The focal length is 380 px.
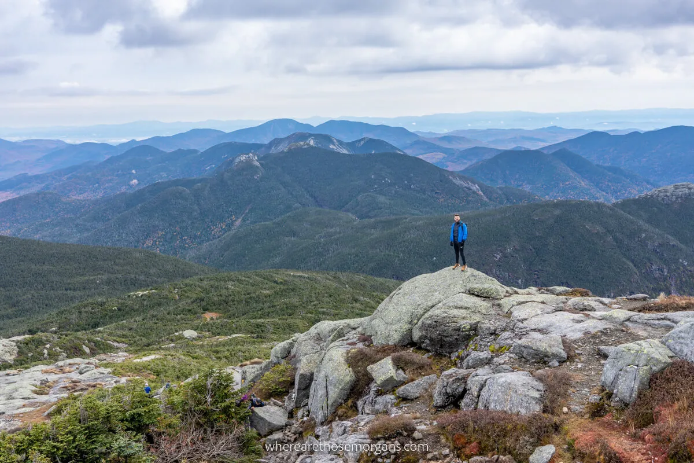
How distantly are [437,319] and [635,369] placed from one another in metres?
9.79

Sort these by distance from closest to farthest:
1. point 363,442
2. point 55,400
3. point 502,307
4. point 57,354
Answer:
point 363,442, point 502,307, point 55,400, point 57,354

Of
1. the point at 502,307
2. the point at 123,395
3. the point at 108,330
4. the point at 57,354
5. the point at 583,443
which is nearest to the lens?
the point at 583,443

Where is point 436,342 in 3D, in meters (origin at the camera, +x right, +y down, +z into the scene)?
(5.06, 6.24, 21.28)

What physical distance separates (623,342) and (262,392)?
67.2 feet

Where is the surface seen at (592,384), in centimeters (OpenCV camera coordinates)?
(950, 592, 1463)

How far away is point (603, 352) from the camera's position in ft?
54.4

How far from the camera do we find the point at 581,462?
10.7 m

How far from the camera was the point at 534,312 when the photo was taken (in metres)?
21.9

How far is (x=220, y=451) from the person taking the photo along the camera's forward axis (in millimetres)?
16656

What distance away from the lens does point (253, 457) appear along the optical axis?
1709cm

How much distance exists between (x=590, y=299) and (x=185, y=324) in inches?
2743

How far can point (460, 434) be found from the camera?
1301 cm

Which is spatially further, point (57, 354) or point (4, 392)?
point (57, 354)

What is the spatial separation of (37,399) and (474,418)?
33503mm

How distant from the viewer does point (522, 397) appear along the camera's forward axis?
13625mm

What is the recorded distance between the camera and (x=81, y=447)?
1477cm

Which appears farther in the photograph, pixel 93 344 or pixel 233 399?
pixel 93 344

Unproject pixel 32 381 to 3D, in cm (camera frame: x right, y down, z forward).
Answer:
(-2799, 1336, 3366)

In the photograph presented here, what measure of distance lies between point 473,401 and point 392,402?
3959mm

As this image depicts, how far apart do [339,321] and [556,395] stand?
19.3 metres

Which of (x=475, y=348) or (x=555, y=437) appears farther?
(x=475, y=348)

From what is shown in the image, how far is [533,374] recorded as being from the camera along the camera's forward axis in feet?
50.1
